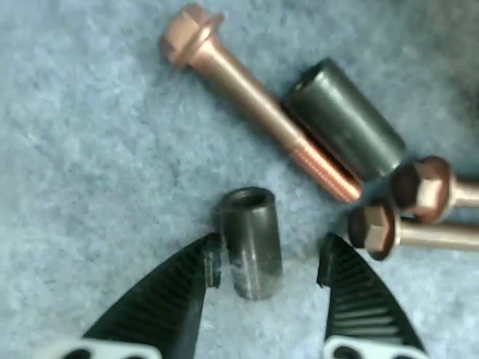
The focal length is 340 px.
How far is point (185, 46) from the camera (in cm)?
8.5
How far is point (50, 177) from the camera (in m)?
0.113
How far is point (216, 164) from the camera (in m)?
0.112
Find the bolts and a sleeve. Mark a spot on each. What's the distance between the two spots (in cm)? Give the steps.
Bolts: at (254, 112), depth ≈ 9.6 cm
Sleeve: at (251, 244), depth ≈ 10.7 cm
Gap in the image plane ≈ 4.0 cm
Depth gap = 10.7 − 9.6 = 1.1 cm
Straight-line distance = √(gap in the image plane² + depth gap²) = √(4.0² + 1.1²) = 4.1 cm
